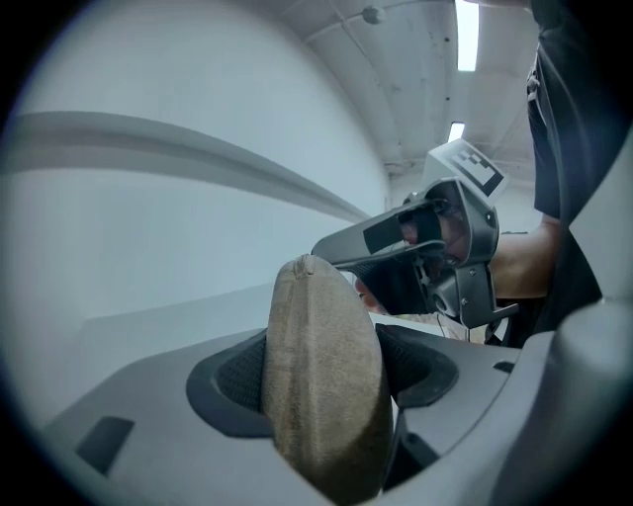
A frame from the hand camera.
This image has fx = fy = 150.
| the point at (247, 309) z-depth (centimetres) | 60.5 |
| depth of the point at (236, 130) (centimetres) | 56.4 |
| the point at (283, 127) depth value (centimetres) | 80.5 |
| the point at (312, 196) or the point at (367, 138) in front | point at (312, 196) |
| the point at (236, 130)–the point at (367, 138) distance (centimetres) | 265.6 |
